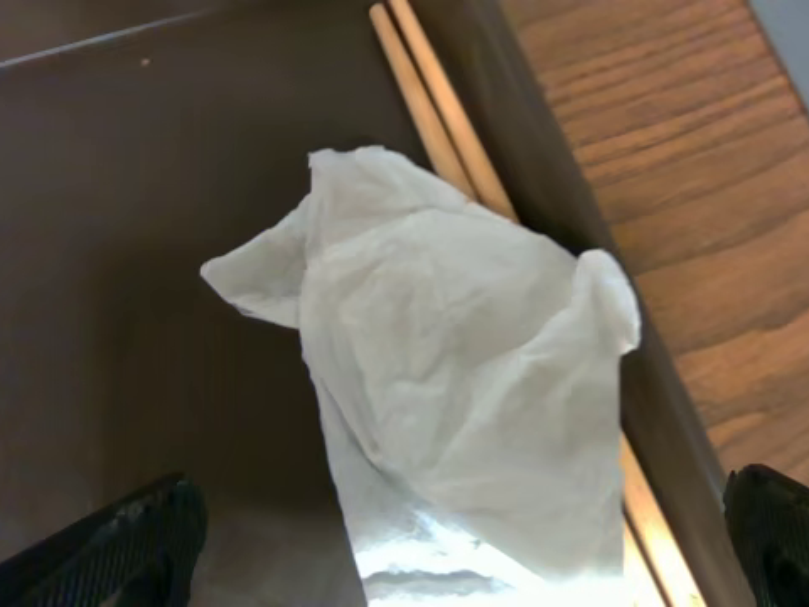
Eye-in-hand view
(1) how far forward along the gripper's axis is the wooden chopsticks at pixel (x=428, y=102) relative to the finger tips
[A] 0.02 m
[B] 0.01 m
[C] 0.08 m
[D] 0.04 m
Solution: [C] 0.08 m
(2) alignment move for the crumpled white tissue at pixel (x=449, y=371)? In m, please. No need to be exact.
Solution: 0.00 m left and 0.01 m up
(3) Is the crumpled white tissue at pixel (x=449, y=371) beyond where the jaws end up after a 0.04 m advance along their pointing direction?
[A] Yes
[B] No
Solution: [B] No
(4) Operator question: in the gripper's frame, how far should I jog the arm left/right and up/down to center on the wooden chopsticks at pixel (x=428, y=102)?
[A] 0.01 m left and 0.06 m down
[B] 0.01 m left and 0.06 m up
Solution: [B] 0.01 m left and 0.06 m up
